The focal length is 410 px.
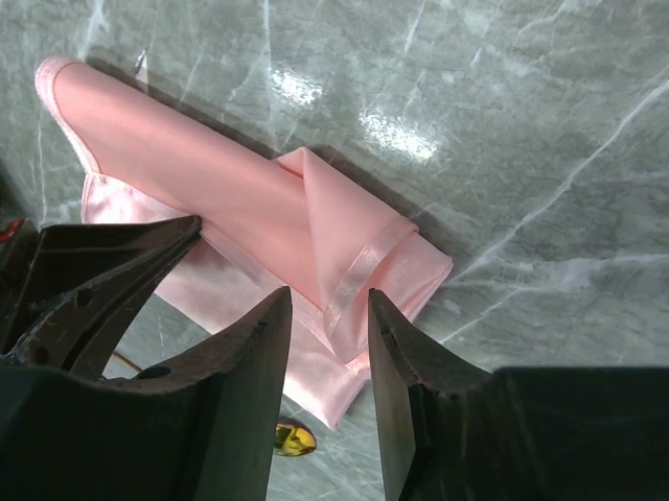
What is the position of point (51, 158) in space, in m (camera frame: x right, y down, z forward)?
(-0.228, -0.071, 0.319)

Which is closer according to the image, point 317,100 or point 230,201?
point 317,100

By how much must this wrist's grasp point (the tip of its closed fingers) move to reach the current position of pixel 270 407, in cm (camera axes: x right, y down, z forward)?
(-1.4, 2.5, -3.7)

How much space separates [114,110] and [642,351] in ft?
0.873

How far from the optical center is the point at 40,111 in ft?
0.966

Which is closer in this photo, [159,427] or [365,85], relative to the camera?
[159,427]

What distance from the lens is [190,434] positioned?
5.7 cm

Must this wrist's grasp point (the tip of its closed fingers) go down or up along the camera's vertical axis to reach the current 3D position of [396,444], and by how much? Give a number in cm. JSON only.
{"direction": "down", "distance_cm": 1.7}

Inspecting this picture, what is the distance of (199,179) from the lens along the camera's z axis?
0.214 metres

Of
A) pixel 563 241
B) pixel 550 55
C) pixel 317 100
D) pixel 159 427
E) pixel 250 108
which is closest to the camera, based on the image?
pixel 159 427

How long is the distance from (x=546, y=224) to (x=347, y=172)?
0.085m

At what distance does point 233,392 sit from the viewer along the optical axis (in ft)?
0.252

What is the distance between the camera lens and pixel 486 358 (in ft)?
0.642

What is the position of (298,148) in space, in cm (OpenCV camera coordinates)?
(-2.0, -4.5, 18.8)

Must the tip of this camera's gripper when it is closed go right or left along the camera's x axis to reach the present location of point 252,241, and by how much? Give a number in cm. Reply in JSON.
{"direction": "left", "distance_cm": 4.5}

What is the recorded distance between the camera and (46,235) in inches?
8.55

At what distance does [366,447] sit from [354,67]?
243 millimetres

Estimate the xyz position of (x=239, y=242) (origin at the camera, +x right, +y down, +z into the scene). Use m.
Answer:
(-0.059, -0.003, 0.236)

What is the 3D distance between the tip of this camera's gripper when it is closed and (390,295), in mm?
33

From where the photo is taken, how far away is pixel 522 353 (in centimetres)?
18.4

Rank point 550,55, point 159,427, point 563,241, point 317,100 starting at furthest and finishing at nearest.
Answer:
point 317,100, point 563,241, point 550,55, point 159,427

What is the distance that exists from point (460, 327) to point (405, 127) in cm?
9.6

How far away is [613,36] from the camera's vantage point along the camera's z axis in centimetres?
11.8

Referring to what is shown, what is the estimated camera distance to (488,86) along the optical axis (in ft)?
0.461

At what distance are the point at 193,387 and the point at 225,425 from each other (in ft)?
0.048

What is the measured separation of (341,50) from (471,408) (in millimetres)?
153

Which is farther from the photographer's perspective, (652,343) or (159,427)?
(652,343)
